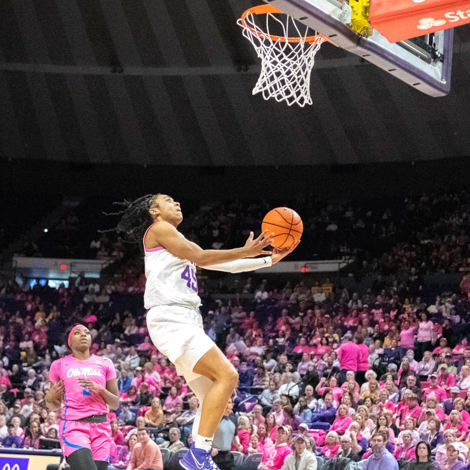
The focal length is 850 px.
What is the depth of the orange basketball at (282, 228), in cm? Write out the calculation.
Edges: (282, 206), (282, 249)
Physical span ~ 28.8 cm
Apparent span = 249 - 206 = 43 px
Distance = focal length * physical span / apparent span = 850 * 28.8 / 43 = 569.3 cm
